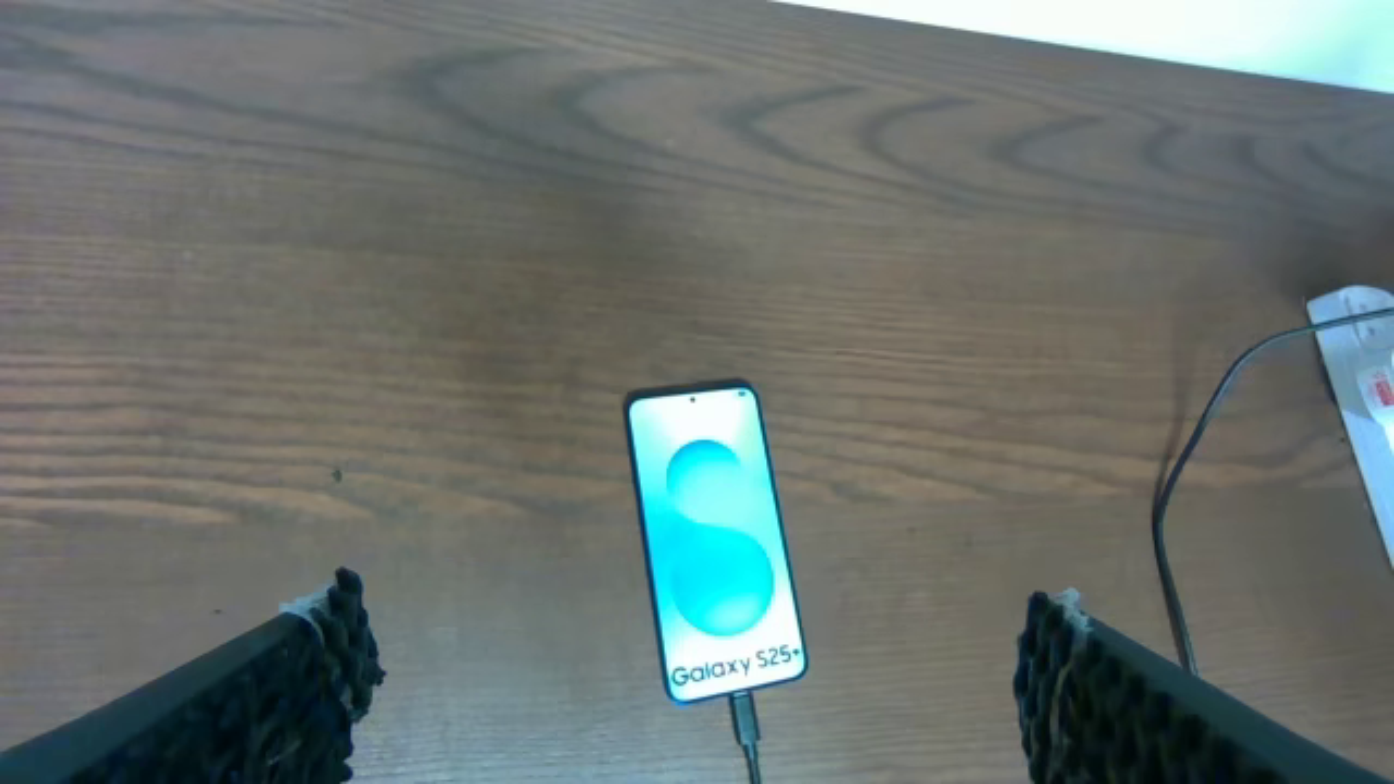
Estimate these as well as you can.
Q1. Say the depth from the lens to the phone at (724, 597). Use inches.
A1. Maybe 14.2 in.

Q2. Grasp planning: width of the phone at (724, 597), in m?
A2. 0.073 m or so.

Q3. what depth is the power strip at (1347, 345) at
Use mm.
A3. It's roughly 504 mm from the lens.

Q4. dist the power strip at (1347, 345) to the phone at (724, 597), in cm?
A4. Approximately 49.4 cm.

